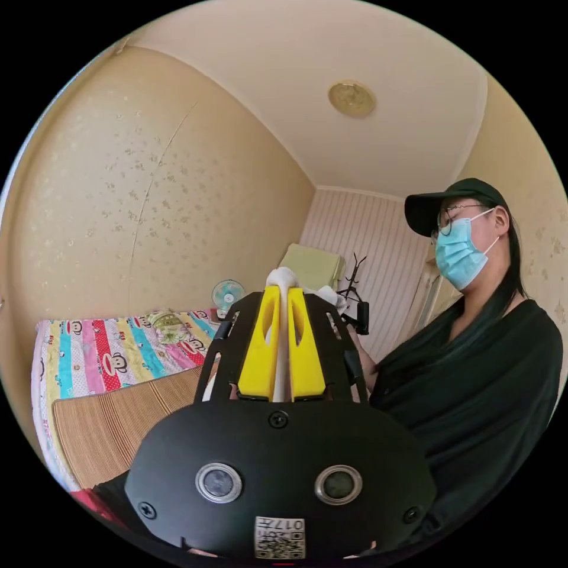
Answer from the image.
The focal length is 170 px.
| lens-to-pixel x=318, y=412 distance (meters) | 0.05 |
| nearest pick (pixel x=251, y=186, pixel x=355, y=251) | pixel x=251, y=186 |
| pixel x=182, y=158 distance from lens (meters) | 0.92 |
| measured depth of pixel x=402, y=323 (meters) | 2.05 |
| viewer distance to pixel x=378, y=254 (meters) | 2.23 |
